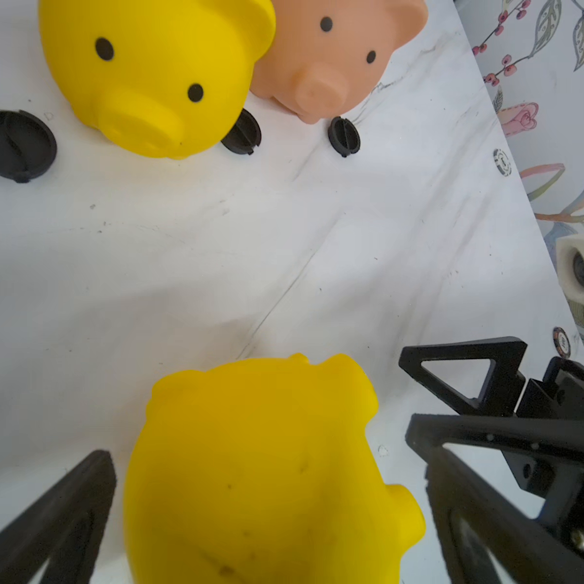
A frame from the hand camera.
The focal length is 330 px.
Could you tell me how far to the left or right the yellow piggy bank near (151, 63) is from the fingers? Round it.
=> Just about 5 cm left.
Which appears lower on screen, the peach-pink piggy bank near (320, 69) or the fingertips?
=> The fingertips are lower in the picture.
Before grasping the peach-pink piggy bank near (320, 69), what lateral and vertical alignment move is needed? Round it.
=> Adjust 3 cm right and 11 cm up.
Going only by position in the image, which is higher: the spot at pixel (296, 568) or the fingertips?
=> The fingertips are higher in the image.
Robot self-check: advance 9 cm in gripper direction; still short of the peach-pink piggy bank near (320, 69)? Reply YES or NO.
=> YES
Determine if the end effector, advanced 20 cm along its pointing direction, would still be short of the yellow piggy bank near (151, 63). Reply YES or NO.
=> NO
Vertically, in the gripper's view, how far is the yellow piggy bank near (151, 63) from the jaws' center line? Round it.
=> I'd say 10 cm up.
